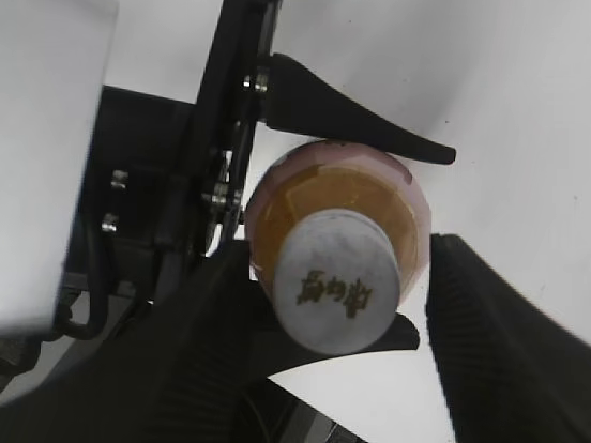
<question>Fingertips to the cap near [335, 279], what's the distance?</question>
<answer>0.4 cm</answer>
